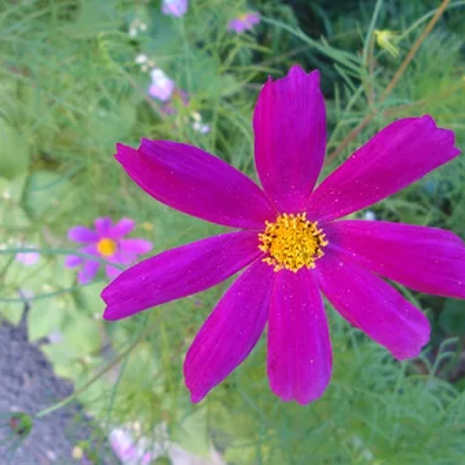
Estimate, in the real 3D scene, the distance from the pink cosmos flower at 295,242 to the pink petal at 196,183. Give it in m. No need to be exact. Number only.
0.03
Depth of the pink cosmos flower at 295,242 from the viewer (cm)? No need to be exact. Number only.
23
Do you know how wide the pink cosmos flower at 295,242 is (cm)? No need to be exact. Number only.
8
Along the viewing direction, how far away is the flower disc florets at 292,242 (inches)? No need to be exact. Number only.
9
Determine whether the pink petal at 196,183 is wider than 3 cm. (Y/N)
N
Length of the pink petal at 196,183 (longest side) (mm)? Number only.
35
